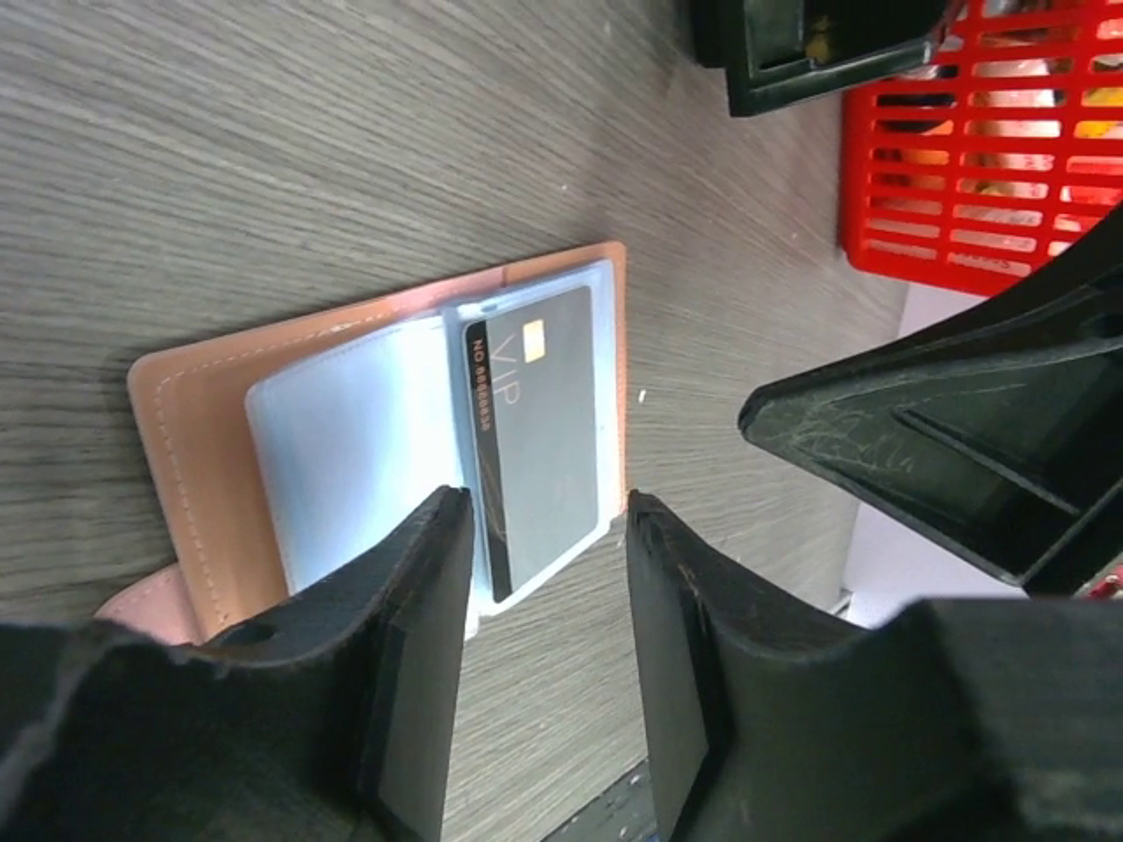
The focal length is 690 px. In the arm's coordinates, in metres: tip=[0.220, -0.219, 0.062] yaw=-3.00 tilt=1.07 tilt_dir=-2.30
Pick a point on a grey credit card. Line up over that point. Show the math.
Grey credit card: at (529, 351)
Spot straight below the gripper: (413, 471)
Offset right in the image ≈ 0.040 m
Offset up in the image ≈ 0.026 m
Image right, in the arm's axes = (cos(yaw), sin(yaw)) = (cos(-3.00), sin(-3.00)) = (-0.990, -0.141)
Image up, in the arm's axes = (-sin(yaw), cos(yaw)) = (0.141, -0.990)
Move = offset right * image right + offset up * image up = 0.040 * (-0.990, -0.141) + 0.026 * (0.141, -0.990) = (-0.036, -0.031) m
Target = tip + move = (0.220, -0.219) + (-0.036, -0.031) = (0.184, -0.250) m
Length of the move = sqrt((-0.036)^2 + (-0.031)^2) = 0.048 m
Lined up before the move (within 0.02 m)? 0.048 >= 0.02, so no
